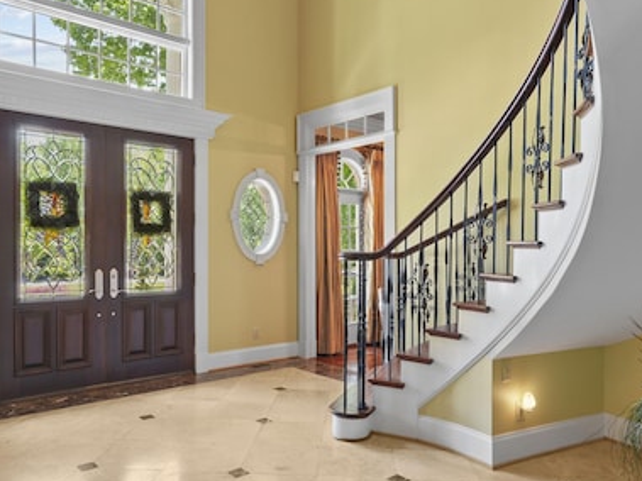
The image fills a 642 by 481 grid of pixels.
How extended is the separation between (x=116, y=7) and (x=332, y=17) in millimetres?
2385

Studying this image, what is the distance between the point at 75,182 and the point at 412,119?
10.8ft

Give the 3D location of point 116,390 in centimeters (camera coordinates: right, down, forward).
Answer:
(-196, 143, 487)

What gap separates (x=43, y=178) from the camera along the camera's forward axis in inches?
184

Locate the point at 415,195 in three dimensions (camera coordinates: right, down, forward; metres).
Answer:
(0.92, -0.44, 5.23)

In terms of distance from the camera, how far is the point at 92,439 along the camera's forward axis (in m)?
3.67

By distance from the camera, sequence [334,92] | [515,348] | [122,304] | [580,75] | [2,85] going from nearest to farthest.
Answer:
[580,75]
[515,348]
[2,85]
[122,304]
[334,92]

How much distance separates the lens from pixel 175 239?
220 inches

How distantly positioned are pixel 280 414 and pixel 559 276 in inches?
101

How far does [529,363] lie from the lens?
3.55 m

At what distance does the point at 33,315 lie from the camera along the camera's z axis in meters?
4.59

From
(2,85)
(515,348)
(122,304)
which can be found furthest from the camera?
(122,304)

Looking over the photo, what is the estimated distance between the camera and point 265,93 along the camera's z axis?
6.30 m

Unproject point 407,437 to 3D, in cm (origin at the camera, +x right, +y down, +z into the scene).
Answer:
(62, 143, 379)

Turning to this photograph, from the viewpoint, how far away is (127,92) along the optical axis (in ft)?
16.9

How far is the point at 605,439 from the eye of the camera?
3886mm

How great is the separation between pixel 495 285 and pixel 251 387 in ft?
9.31

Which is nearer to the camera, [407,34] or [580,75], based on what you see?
[580,75]

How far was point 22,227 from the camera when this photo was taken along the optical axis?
4.56m

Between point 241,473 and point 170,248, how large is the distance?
295 cm

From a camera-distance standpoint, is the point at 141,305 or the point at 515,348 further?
the point at 141,305

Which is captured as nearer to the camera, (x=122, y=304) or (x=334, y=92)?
(x=122, y=304)

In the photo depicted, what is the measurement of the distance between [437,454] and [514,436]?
19.9 inches
